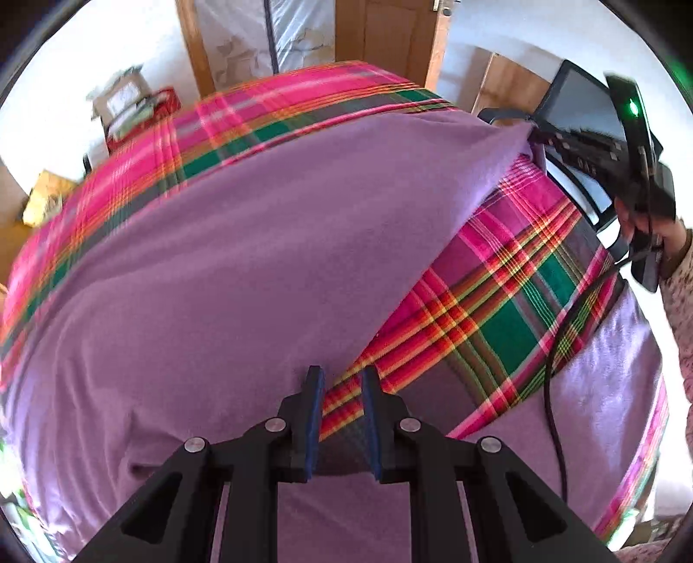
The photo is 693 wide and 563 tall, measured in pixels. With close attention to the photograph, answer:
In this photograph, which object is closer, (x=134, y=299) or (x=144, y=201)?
(x=134, y=299)

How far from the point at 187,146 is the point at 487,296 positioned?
1.065ft

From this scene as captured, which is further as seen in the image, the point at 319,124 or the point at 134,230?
the point at 319,124

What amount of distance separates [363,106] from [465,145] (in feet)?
0.419

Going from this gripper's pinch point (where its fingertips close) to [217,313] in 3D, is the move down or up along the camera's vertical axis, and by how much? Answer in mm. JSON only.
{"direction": "up", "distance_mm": 29}

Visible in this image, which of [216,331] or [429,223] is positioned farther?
[429,223]

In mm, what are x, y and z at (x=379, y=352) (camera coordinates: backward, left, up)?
(-140, -19, -26)

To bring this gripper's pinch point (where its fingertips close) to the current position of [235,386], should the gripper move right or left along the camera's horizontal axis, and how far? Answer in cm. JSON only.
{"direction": "left", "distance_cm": 5.6}

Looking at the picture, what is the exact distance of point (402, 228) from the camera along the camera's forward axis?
6.34 inches

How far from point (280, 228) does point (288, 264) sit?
3.0 centimetres

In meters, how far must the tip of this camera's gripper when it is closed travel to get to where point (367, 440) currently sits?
0.038

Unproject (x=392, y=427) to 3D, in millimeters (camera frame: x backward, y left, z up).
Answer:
(-79, -16, -40)

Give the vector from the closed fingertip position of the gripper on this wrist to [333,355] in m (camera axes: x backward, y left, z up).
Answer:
(-0.005, 0.005, 0.008)

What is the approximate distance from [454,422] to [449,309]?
0.066 m

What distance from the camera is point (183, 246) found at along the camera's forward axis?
159 millimetres

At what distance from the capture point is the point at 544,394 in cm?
12.5

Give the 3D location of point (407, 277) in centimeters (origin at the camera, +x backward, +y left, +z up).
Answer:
(-15.3, -3.8, 1.6)

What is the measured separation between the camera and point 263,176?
182 mm

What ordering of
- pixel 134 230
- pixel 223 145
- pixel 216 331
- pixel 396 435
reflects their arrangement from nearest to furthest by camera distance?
pixel 396 435 → pixel 216 331 → pixel 134 230 → pixel 223 145

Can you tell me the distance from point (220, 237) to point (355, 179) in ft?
0.346

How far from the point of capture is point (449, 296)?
0.501 ft

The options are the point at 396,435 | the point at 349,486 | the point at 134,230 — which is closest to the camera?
the point at 396,435

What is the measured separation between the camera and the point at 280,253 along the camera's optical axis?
0.154 m

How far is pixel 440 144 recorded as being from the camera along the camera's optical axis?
0.203 metres

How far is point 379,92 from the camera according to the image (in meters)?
0.263

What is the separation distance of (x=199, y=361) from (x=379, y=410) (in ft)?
0.334

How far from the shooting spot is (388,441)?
7.3cm
